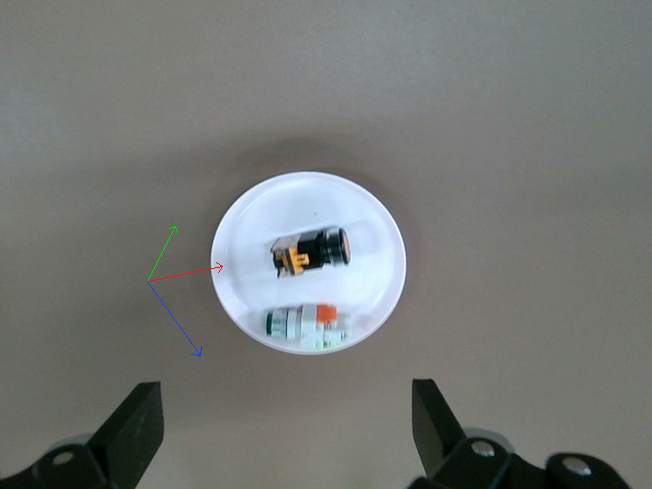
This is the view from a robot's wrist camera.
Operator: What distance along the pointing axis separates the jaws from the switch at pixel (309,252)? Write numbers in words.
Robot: Twenty-two centimetres.
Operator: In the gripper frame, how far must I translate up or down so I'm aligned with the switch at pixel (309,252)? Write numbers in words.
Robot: Two centimetres up.
